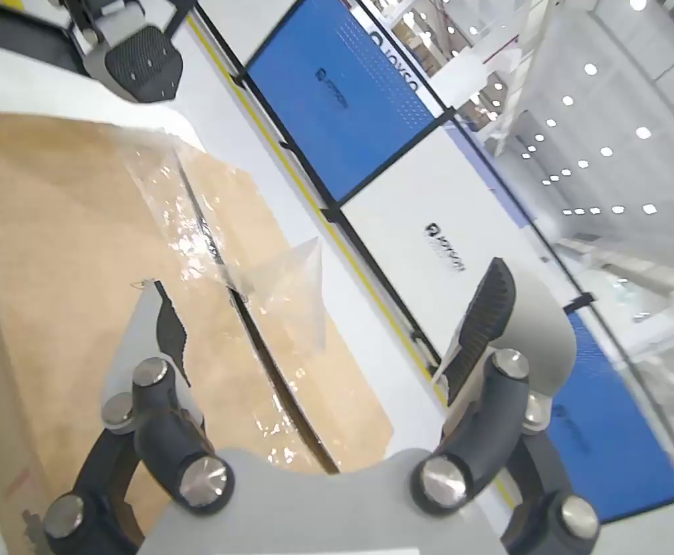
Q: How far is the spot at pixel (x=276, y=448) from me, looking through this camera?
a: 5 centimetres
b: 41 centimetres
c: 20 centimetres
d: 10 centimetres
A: c
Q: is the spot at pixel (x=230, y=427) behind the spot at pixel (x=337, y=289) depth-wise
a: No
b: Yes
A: a
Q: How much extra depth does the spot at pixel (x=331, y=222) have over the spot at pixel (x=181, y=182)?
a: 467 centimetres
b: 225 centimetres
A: b
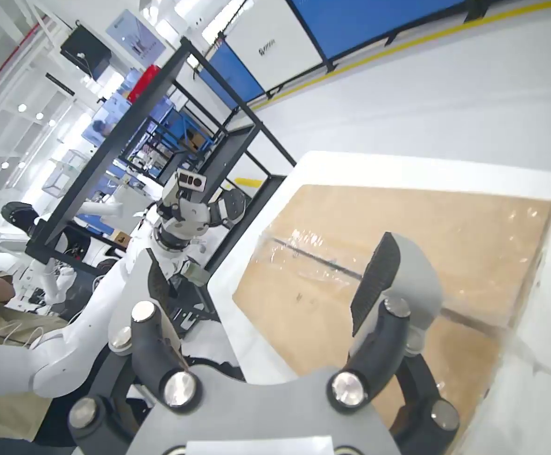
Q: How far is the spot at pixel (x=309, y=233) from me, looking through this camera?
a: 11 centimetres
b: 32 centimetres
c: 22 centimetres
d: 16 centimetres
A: b
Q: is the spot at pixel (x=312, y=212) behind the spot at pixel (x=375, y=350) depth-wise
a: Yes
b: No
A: a
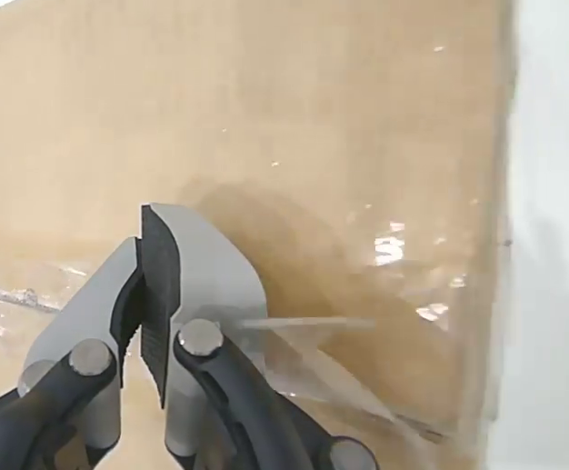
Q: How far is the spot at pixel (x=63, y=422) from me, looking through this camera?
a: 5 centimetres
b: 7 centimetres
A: b
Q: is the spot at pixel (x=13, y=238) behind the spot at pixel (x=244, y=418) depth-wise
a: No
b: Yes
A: b
